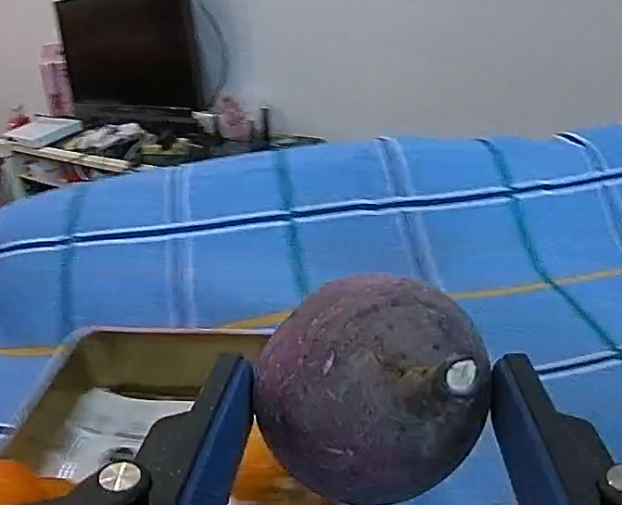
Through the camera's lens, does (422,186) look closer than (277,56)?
Yes

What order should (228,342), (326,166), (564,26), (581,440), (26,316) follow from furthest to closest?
(564,26) → (326,166) → (26,316) → (228,342) → (581,440)

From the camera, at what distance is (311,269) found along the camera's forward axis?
1.194 feet

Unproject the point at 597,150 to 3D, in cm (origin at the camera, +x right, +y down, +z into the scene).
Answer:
(21.7, -7.6, 39.0)

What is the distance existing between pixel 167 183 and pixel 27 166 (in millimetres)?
2152

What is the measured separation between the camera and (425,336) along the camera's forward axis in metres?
0.105

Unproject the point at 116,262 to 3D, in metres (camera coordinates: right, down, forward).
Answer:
(-0.131, 0.008, 0.367)

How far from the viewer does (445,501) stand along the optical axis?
0.215m

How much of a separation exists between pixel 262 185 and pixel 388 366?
30.7 cm

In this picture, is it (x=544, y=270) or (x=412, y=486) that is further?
(x=544, y=270)

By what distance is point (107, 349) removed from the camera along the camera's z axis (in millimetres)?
279

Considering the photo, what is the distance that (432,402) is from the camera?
9.9 cm

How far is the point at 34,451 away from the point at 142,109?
6.126ft

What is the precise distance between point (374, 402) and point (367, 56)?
1514 mm

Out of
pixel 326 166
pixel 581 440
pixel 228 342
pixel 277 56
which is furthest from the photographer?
pixel 277 56

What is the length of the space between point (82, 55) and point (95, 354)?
2044mm

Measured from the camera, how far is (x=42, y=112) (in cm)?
262.1

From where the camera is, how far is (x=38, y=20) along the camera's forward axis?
2332 mm

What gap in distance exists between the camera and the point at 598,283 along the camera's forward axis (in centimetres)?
33.4

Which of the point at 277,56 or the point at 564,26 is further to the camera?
the point at 277,56

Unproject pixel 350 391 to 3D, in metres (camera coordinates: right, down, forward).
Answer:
(0.007, 0.025, 0.101)

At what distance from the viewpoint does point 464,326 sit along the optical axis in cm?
11.2

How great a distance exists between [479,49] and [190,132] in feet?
3.049
